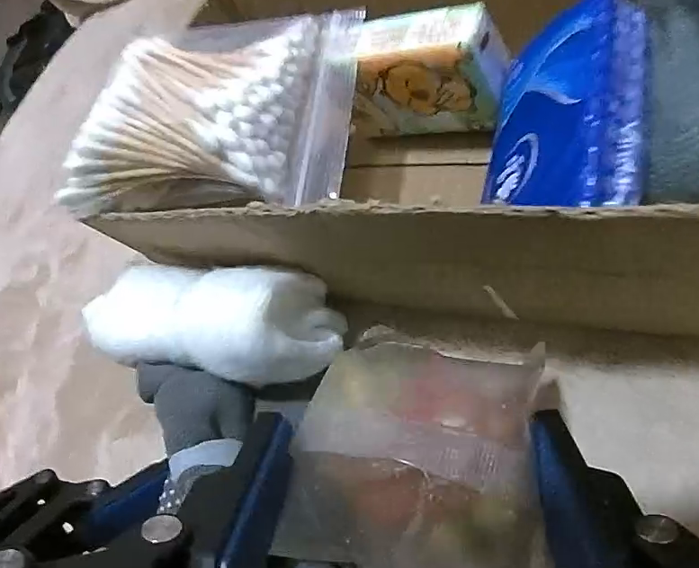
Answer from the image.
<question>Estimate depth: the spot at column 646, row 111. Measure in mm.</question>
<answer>116 millimeters.</answer>
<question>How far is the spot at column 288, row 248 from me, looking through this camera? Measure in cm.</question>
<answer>14.4 centimeters.</answer>
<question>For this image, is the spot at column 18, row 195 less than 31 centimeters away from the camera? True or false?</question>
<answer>False.</answer>
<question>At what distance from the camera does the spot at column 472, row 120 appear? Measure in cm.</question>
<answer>17.9 centimeters.</answer>
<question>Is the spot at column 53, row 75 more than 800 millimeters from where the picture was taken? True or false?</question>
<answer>False.</answer>
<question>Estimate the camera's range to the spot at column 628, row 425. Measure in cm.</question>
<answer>12.8 centimeters.</answer>
